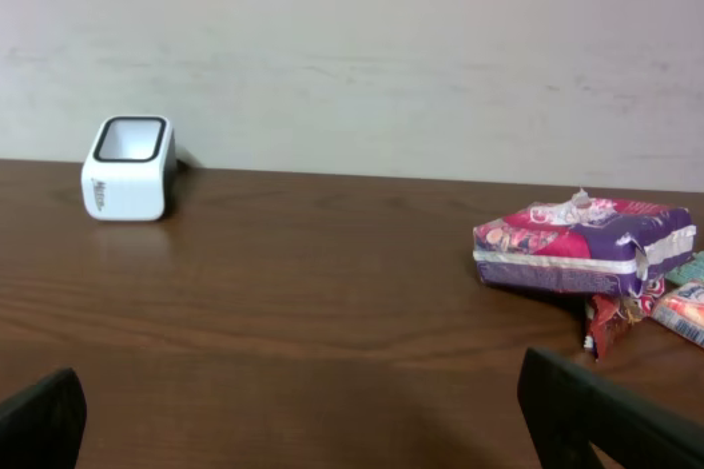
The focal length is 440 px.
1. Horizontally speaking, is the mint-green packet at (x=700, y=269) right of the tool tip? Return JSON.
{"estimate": true}
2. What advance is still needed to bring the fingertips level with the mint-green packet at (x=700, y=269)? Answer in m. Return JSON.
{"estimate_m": 0.250}
